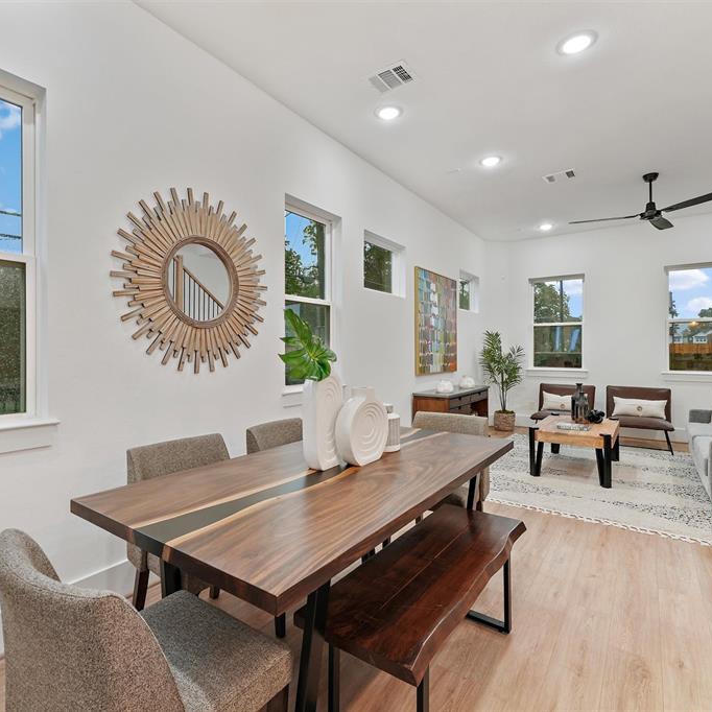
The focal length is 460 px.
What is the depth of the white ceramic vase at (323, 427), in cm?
174.1
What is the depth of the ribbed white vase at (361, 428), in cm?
183.2
